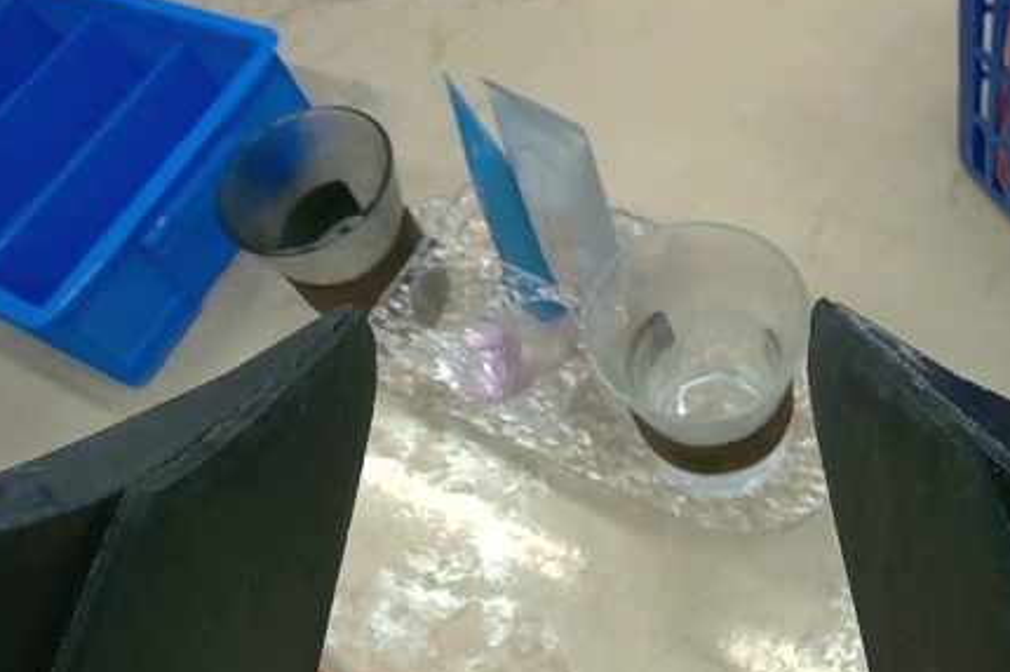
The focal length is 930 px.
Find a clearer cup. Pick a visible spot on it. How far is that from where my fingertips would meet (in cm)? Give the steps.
Where the fingertips would meet: pixel (587, 323), depth: about 14.9 cm
Clearer cup: pixel (696, 316), depth: about 39.8 cm
Ahead = object depth - fingertip depth = 39.8 - 14.9 = 24.9 cm
Right of the fingertips: about 4.4 cm
Down from the fingertips: about 2.7 cm
Distance = sqrt(ahead^2 + right^2 + down^2) = sqrt(24.9^2 + 4.4^2 + 2.7^2) = 25.4 cm
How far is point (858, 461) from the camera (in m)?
0.121
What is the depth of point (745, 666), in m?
0.370
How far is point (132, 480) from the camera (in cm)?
7.7
